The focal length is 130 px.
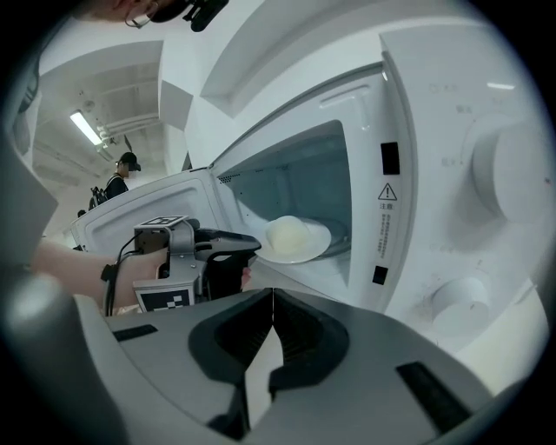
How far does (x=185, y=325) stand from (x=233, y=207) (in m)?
0.29

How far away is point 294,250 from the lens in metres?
0.23

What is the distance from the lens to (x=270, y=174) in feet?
1.30

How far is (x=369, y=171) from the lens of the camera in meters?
0.08

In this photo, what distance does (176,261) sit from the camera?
11.8 centimetres

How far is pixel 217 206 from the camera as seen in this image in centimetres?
29.7

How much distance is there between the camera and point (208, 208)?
11.22 inches

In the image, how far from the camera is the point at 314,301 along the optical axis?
8.2cm

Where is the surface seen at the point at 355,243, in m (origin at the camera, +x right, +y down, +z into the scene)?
(0.076, 0.021, 0.115)

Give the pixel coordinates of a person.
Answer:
(117,178)

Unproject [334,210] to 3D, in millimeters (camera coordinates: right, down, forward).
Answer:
(167, -32, 362)

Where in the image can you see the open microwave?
(408, 175)

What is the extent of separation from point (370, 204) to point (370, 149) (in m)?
0.04

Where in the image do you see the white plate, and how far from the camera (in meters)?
(316, 242), 0.236 meters

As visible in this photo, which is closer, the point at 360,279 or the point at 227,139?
the point at 360,279

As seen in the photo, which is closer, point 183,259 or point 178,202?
point 183,259

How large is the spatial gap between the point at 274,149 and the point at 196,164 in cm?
77.0

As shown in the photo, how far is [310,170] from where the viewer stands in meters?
0.38

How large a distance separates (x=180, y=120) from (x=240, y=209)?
0.85m

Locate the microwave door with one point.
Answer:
[131, 218]

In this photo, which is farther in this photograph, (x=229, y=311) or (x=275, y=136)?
(x=275, y=136)
